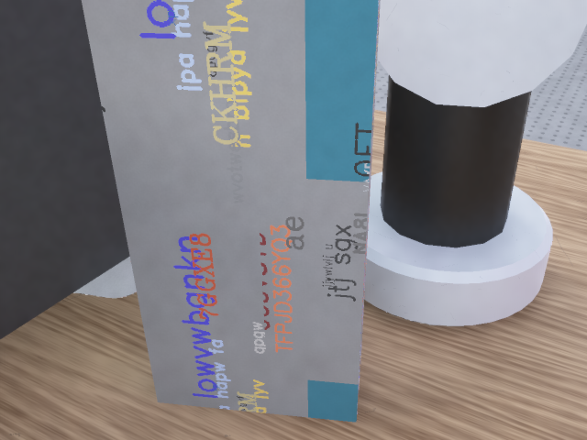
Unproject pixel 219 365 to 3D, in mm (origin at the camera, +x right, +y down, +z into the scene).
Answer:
(-31, 61, 277)

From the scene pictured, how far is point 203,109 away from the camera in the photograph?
213mm

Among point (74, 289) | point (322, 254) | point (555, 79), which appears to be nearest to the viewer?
point (322, 254)

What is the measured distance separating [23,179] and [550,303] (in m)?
0.275

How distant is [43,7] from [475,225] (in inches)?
8.95

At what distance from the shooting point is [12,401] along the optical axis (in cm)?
29.8

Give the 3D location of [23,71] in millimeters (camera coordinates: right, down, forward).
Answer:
(-122, -67, 296)

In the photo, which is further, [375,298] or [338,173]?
[375,298]

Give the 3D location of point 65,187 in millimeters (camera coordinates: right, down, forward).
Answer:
(-116, -17, 336)

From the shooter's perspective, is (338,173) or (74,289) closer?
(338,173)

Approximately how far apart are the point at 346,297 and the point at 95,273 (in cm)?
18.2

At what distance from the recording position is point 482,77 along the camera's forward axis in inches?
10.57

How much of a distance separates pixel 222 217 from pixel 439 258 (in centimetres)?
13.4

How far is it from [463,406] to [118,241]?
0.209m

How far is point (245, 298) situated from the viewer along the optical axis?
0.835 ft

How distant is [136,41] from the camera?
0.668 feet

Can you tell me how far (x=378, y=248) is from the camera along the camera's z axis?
333mm

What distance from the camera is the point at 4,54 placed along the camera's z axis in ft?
0.939

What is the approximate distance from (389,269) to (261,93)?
0.479 feet

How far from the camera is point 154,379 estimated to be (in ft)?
0.944

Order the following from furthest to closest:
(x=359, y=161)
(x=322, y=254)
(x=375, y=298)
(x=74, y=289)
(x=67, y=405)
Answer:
(x=74, y=289) > (x=375, y=298) > (x=67, y=405) > (x=322, y=254) > (x=359, y=161)

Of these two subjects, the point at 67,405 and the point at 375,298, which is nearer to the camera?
the point at 67,405

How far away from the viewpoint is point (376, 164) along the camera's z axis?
482 millimetres
